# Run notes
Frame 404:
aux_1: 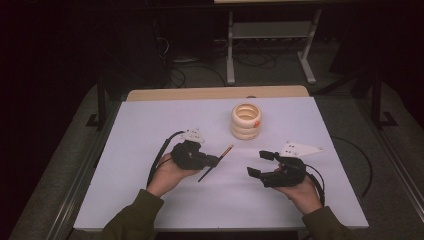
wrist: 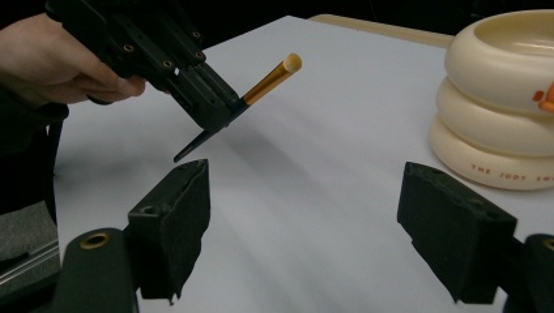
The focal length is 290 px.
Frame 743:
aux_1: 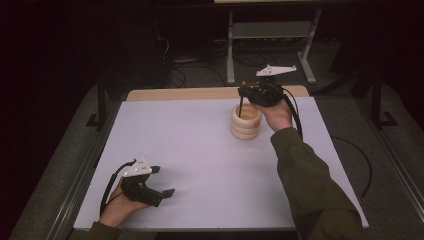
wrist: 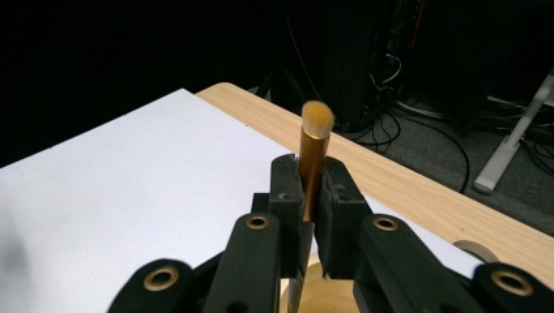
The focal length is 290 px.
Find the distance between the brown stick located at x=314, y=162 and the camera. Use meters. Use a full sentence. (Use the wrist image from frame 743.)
In camera coordinates, the brown stick located at x=314, y=162 has a depth of 0.089 m.
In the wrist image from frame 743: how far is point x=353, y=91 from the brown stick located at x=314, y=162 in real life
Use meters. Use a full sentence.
Measured point to point, the brown stick located at x=314, y=162 and point x=353, y=91 are 1.401 m apart.
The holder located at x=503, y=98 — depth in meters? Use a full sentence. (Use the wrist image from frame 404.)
In camera coordinates, the holder located at x=503, y=98 has a depth of 0.169 m.
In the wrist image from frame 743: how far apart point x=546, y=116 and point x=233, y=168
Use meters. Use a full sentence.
The vector from point x=546, y=116 to point x=233, y=168 has a length of 1.771 m.
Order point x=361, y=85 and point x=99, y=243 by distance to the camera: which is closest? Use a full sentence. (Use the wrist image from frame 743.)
Of the two, point x=361, y=85 and point x=99, y=243, the one nearest the camera is point x=99, y=243.
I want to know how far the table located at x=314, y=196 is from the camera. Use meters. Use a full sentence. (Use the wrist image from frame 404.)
By my estimate, the table located at x=314, y=196 is 0.237 m from the camera.
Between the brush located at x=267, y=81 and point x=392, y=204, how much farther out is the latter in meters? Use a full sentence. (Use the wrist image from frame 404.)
The difference in camera distance, point x=392, y=204 minus the brush located at x=267, y=81, is 0.063 m.
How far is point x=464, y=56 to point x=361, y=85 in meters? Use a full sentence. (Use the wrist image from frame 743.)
Taking depth into account, point x=464, y=56 and point x=361, y=85 are 0.459 m apart.
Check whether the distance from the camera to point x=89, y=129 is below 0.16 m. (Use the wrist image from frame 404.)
No
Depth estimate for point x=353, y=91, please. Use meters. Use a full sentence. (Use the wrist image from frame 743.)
Looking through the camera, point x=353, y=91 is about 1.402 m away.
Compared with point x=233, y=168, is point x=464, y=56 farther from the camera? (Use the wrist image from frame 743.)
Yes
